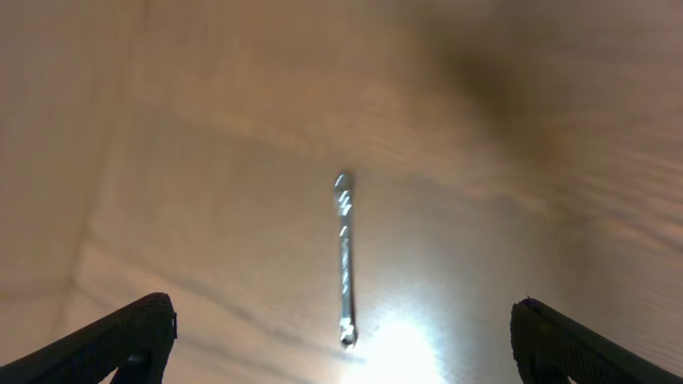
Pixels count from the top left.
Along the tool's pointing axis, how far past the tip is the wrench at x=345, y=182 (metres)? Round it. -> 0.24 m
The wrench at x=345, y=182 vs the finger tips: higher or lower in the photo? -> higher
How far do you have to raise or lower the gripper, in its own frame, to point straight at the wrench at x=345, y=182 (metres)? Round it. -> down: 0.07 m
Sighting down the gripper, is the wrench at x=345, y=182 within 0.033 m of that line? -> no
